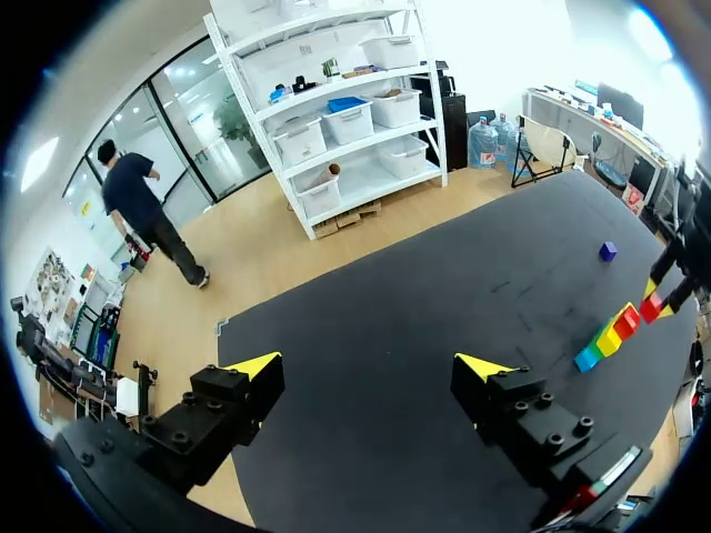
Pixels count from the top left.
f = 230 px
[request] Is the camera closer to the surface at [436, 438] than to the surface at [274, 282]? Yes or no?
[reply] yes
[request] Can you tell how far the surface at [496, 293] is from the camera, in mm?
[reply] about 344 mm
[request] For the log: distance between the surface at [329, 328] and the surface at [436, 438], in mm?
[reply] about 241 mm
